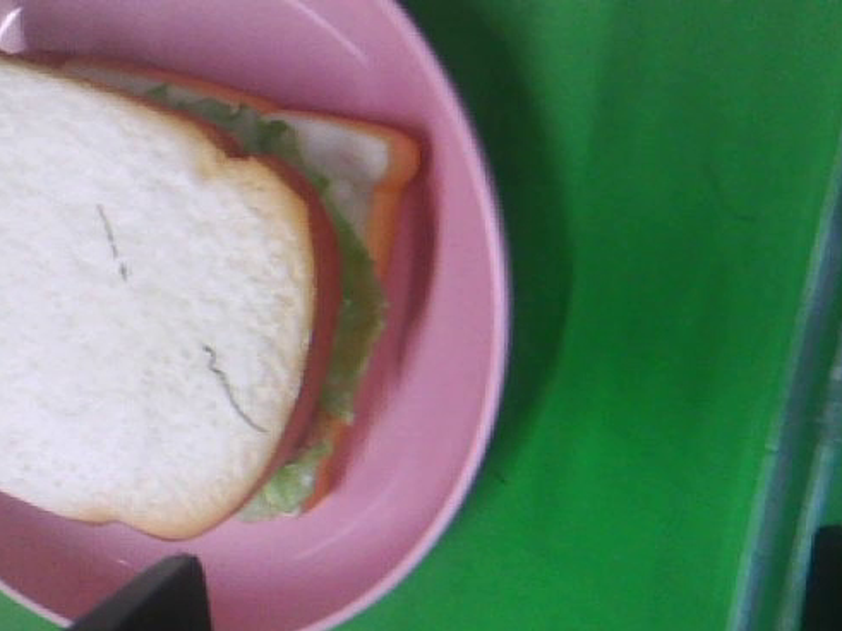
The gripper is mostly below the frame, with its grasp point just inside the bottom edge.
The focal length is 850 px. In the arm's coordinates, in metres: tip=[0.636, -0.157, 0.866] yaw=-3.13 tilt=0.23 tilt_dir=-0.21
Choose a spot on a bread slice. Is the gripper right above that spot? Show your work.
Bread slice: at (131, 270)
Spot straight below the gripper: (578, 362)
Error right in the image ≈ -0.100 m
Error up in the image ≈ 0.029 m
Image right, in the arm's axes = (cos(yaw), sin(yaw)) = (cos(-3.13), sin(-3.13)) = (-1.000, -0.012)
Image up, in the arm's axes = (-sin(yaw), cos(yaw)) = (0.012, -1.000)
Move = error right · image right + error up · image up = -0.100 · (-1.000, -0.012) + 0.029 · (0.012, -1.000) = (0.100, -0.028) m
New position = tip + move = (0.636, -0.157) + (0.100, -0.028) = (0.736, -0.185) m
Distance to move = √(0.100² + (-0.028)²) = 0.104 m
Lined up (within 0.02 m)? 0.104 ≥ 0.02, so no
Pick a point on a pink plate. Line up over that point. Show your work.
Pink plate: at (287, 578)
Spot straight below the gripper: (578, 362)
Error right in the image ≈ -0.083 m
Error up in the image ≈ -0.068 m
Image right, in the arm's axes = (cos(yaw), sin(yaw)) = (cos(-3.13), sin(-3.13)) = (-1.000, -0.012)
Image up, in the arm's axes = (-sin(yaw), cos(yaw)) = (0.012, -1.000)
Move = error right · image right + error up · image up = -0.083 · (-1.000, -0.012) + (-0.068) · (0.012, -1.000) = (0.082, 0.069) m
New position = tip + move = (0.636, -0.157) + (0.082, 0.069) = (0.718, -0.088) m
Distance to move = √(0.082² + 0.069²) = 0.107 m
Lined up to begin with (within 0.02 m)? 0.107 ≥ 0.02, so no
